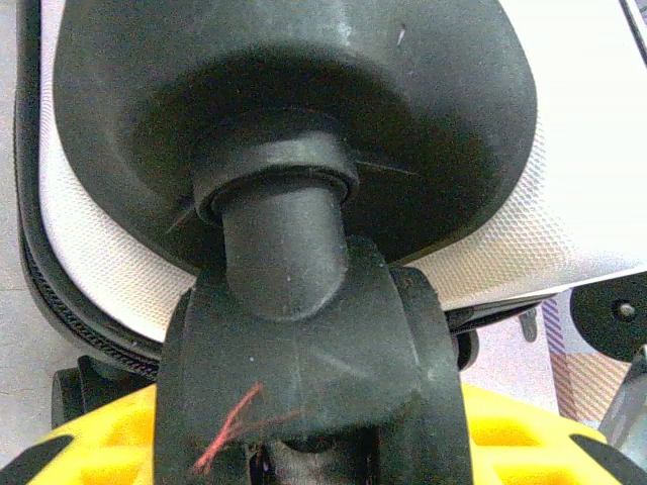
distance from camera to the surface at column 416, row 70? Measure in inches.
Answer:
2.4 in.
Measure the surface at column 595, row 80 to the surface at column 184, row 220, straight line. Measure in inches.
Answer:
3.3 in.
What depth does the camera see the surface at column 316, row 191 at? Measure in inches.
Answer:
2.4 in.
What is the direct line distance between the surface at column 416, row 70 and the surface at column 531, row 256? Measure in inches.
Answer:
2.1 in.
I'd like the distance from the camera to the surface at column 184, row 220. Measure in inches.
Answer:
2.9 in.
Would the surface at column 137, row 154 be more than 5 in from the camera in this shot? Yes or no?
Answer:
No.
